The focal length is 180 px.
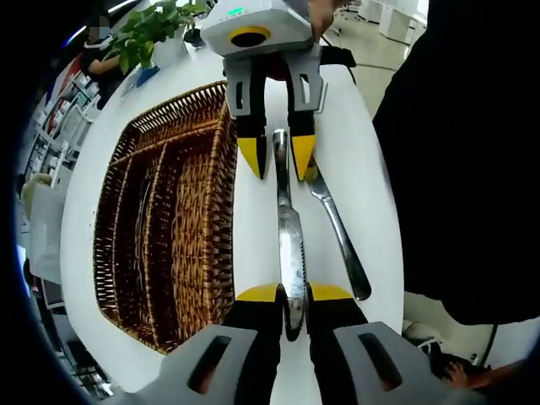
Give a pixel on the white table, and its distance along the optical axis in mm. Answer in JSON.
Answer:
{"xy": [354, 160], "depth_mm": 198}

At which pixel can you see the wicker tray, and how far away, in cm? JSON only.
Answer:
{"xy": [181, 228], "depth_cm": 19.1}

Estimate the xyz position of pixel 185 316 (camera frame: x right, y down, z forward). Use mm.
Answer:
(-124, 132, 161)

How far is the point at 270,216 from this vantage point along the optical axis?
189mm

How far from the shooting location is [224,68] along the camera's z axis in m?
0.115

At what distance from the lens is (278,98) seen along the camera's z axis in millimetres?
240

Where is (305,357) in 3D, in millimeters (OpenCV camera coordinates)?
(19, 161, 141)

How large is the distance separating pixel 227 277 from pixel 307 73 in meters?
0.202

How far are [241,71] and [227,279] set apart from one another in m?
0.196

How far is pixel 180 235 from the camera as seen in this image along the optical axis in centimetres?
18.9

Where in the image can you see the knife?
(289, 245)

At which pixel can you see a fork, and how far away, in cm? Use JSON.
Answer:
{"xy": [337, 228], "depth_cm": 17.7}

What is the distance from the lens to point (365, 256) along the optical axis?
16.8 cm

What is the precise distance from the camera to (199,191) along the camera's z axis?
20.1 cm

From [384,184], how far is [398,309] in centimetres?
14.6

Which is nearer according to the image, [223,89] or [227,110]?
[227,110]

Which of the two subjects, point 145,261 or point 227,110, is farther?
point 227,110

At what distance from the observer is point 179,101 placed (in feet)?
0.691

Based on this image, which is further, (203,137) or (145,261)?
(203,137)

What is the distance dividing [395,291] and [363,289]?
0.044 metres

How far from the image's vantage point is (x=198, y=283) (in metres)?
0.171
